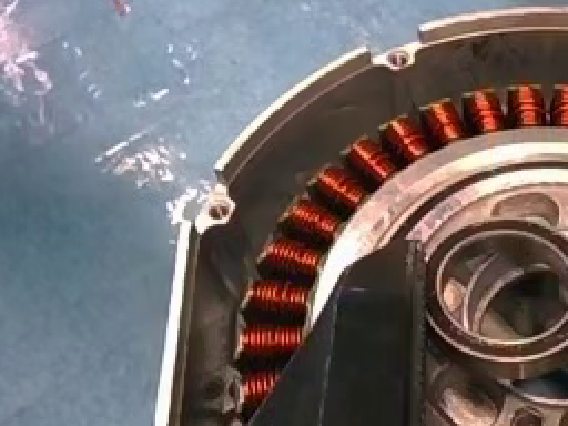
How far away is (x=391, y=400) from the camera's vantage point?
7.1 cm

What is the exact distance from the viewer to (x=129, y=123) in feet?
0.57

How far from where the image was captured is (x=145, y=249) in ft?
0.52

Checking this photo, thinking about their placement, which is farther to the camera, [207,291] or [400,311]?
[207,291]

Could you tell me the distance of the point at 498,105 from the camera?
12.6cm

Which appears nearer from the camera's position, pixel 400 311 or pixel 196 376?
pixel 400 311

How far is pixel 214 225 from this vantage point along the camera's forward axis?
115mm

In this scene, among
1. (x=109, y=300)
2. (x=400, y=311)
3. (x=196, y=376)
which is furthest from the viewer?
(x=109, y=300)

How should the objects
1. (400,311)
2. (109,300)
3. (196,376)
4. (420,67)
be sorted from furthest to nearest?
(109,300), (420,67), (196,376), (400,311)

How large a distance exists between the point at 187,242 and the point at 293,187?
0.02 m

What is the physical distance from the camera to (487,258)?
0.339 ft

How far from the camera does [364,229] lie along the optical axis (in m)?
0.12

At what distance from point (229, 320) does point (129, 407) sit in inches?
1.42

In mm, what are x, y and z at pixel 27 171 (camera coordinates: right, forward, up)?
(-48, 173, 8)

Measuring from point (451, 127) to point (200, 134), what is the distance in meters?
0.06

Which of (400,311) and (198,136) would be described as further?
(198,136)

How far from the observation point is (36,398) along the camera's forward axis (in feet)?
0.48

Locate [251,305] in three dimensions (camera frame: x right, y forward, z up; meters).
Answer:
(-0.004, 0.115, -0.012)

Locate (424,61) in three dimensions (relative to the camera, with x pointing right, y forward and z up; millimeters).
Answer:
(21, 127, 22)

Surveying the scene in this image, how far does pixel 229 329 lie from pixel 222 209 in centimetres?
1.6

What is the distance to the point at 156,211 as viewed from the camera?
16.2 cm

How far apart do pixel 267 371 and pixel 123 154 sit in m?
0.07

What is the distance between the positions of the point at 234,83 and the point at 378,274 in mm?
92
